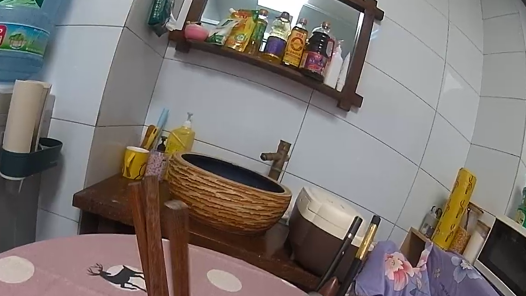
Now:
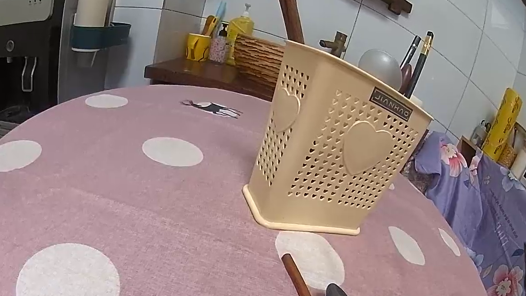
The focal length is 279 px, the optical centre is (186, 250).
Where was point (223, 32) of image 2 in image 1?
[161, 146]
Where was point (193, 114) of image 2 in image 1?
[98, 293]
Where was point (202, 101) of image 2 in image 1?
[113, 264]
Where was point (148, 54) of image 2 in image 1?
[79, 177]
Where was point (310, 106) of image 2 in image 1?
out of view
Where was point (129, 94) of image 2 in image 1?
[39, 257]
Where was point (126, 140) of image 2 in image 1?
out of view
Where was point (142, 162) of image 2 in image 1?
out of view
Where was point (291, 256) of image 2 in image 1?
out of view
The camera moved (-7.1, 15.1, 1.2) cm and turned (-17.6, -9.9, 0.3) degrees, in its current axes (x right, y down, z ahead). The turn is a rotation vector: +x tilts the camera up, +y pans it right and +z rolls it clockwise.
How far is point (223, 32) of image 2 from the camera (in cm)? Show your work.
In image 1: (161, 146)
Lens distortion: too large to triangulate
Depth ≈ 79.7 cm
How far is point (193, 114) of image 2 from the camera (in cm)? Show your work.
In image 1: (98, 293)
Lens distortion: too large to triangulate
Depth ≈ 40.0 cm
